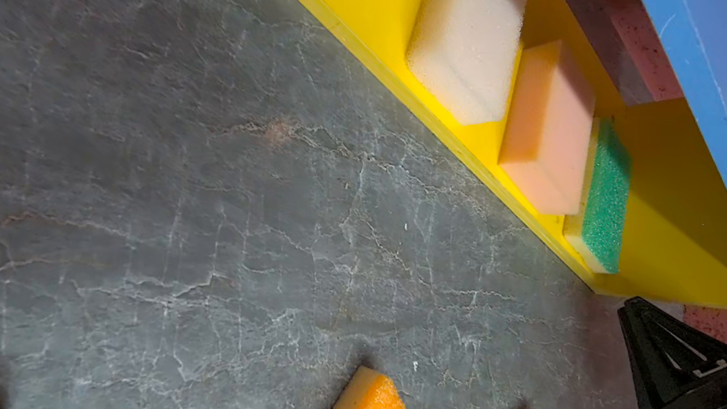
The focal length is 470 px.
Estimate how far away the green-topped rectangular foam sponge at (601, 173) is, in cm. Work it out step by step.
Actual span: about 12.6 cm
Edges: (588, 267), (609, 120)
Apparent span = sqrt((609 - 588)^2 + (267 - 120)^2) = 148 px
Distance from the camera = focal length * actual span / apparent span = 470 * 12.6 / 148 = 40.0 cm
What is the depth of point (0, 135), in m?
0.159
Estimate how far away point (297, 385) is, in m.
0.232
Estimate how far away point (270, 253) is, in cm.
22.5
